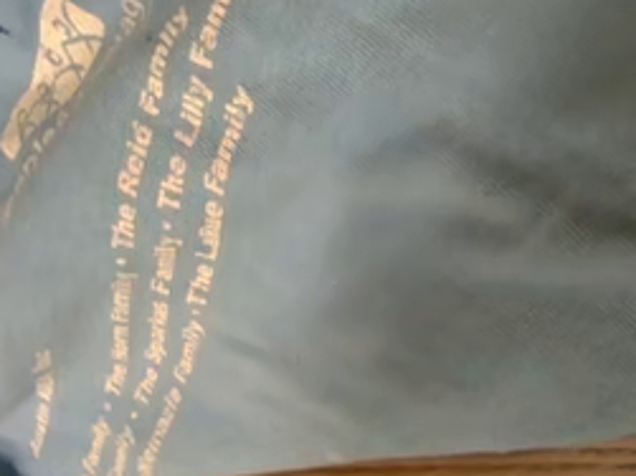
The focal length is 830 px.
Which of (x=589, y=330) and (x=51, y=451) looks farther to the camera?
(x=51, y=451)

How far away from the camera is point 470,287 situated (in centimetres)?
15.4

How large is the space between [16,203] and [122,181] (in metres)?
0.031

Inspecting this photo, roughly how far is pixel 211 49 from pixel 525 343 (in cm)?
8.1

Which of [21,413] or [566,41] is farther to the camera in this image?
[21,413]

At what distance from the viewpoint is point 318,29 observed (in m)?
0.151

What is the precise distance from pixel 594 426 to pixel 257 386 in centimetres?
7.6

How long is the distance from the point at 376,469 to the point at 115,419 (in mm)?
68

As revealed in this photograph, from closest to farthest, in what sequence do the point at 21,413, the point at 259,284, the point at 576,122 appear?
1. the point at 576,122
2. the point at 259,284
3. the point at 21,413

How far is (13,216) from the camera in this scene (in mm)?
189

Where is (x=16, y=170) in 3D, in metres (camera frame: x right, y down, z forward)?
(-0.069, -0.016, 0.200)

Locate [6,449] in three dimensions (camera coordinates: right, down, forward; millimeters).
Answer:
(-86, 59, 245)

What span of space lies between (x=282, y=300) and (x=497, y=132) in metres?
0.058

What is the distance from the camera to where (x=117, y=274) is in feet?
0.609

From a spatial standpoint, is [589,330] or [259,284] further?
[259,284]

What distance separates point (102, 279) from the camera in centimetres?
18.8

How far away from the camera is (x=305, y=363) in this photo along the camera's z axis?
18.0 centimetres

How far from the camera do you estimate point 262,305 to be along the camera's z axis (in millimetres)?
178

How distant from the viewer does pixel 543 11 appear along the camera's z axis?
14.8cm

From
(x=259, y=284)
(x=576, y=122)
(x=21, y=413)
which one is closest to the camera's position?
(x=576, y=122)

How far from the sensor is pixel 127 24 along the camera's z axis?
0.190 metres

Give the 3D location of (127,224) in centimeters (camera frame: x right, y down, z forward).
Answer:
(-3.9, -0.3, 17.7)

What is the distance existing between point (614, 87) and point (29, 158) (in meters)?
0.130
